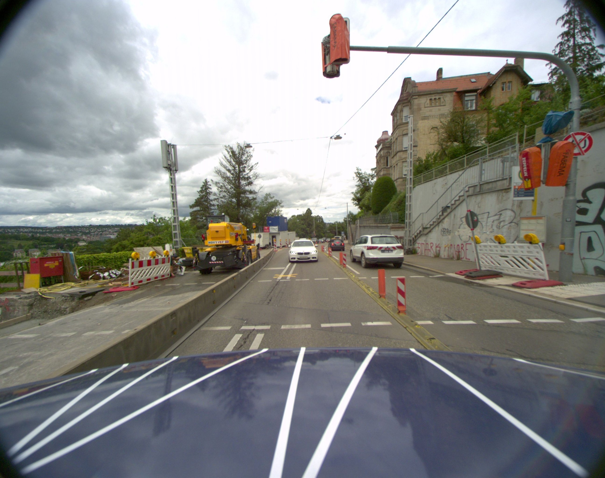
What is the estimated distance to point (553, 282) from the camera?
19.9 ft

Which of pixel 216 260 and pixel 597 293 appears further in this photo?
pixel 216 260

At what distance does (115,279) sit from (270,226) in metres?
29.5

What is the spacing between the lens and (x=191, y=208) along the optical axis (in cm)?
3370

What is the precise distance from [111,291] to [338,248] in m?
19.7

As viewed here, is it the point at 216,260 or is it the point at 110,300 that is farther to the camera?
the point at 216,260

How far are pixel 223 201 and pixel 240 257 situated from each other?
28.1 metres

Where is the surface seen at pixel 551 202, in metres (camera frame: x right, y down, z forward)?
(8.00, -1.26, 6.85)

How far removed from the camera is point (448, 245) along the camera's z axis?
11455 mm

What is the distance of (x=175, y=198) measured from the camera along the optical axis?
1640 cm

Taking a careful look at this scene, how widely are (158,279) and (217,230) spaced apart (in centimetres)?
311

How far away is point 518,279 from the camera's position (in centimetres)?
617

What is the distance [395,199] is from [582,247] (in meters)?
14.7

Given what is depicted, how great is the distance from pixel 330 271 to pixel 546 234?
7595 millimetres

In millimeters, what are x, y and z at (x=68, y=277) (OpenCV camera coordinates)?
(-8900, 1374, 8034)

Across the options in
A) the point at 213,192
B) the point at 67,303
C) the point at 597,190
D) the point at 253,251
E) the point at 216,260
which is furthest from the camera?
the point at 213,192

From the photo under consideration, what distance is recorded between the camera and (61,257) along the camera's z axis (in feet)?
26.0

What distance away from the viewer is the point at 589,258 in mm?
5914

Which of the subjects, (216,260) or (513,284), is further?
(216,260)

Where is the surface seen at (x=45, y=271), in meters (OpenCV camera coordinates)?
(-9.07, 1.06, 7.47)

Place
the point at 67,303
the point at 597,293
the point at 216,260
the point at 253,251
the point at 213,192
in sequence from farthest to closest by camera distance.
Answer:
the point at 213,192 > the point at 253,251 > the point at 216,260 > the point at 67,303 > the point at 597,293

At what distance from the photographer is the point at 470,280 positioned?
6.81 meters

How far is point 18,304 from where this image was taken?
6335 mm
